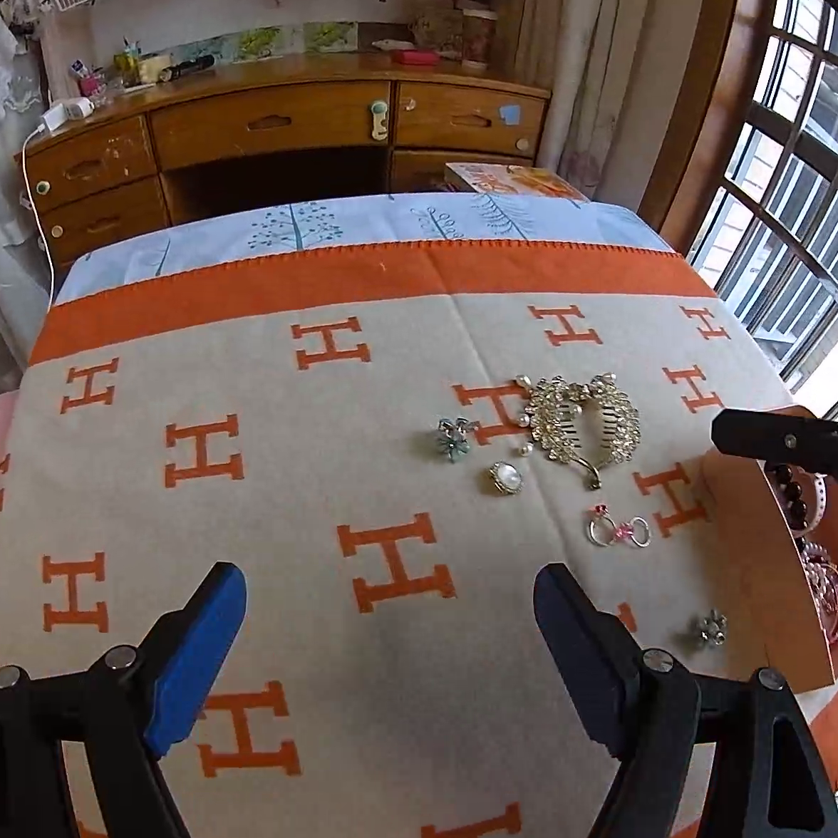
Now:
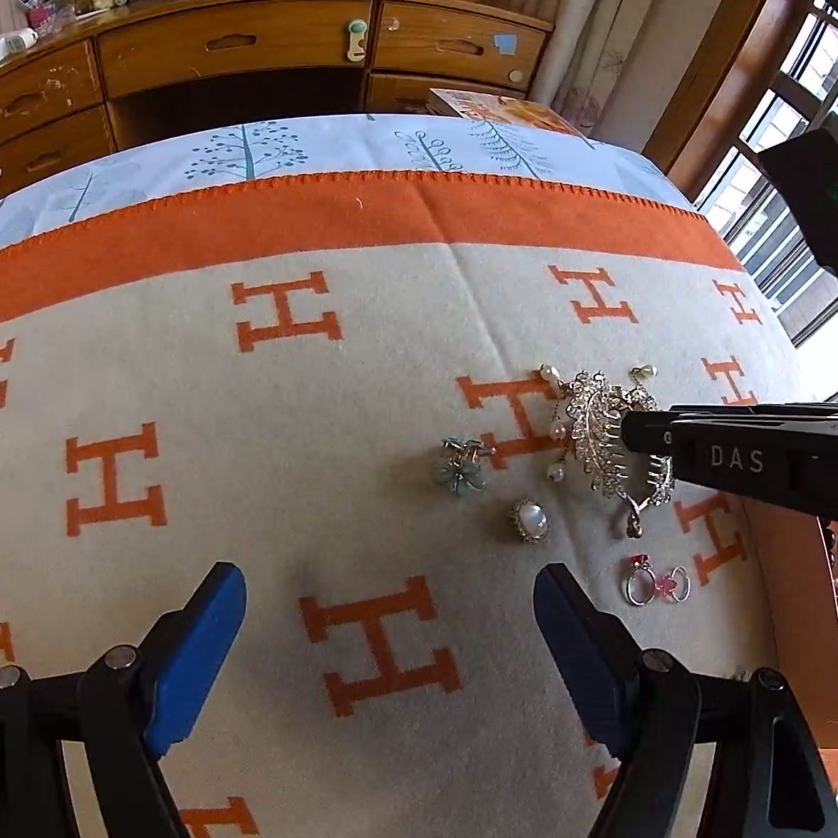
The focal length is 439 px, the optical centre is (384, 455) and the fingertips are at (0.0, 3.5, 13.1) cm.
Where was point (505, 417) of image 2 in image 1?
[489, 411]
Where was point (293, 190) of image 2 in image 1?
[333, 258]
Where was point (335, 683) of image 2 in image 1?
[361, 585]
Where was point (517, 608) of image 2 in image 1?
[498, 539]
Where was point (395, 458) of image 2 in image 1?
[407, 437]
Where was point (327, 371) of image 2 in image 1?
[360, 382]
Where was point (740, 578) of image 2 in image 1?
[703, 535]
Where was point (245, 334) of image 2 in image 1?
[302, 358]
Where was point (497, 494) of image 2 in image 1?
[481, 461]
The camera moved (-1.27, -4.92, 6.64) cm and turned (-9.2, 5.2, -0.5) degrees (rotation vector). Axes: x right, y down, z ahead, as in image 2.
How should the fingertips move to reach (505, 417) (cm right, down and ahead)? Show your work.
In image 1: (489, 411)
Lens distortion: small
Corrected for the turn = (489, 411) rotated by (9.2, -5.2, 0.5) degrees = (451, 340)
Shift in y = 340 - 417 = -77 px
Pixels from centre = 340 - 455 = -115 px
Depth = (focal length × move down - pixels from centre × move ahead) / shift = (439 × (-4.92) - (-115) × 6.64) / (-77) = (-2159.88 - (-763.6)) / (-77) = -1396.28 / (-77) = 18.1 cm
Right of the camera ≈ 5.2 cm
Down from the camera ≈ -1.6 cm
Offset = (right, down, depth) - fingertips = (5.2, -1.6, 18.1) - (0.0, 3.5, 13.1) = (5.2, -5.1, 5.0) cm
Would the fingertips close on that exact spot? no
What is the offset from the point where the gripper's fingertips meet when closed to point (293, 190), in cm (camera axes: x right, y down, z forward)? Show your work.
In image 1: (333, 258)
Lens distortion: too large to triangulate
Estimated depth ≈ 22.5 cm
Right of the camera ≈ -5.4 cm
Down from the camera ≈ -15.9 cm
Offset = (right, down, depth) - fingertips = (-5.4, -15.9, 22.5) - (0.0, 3.5, 13.1) = (-5.4, -19.4, 9.4) cm
Would the fingertips close on that exact spot? no
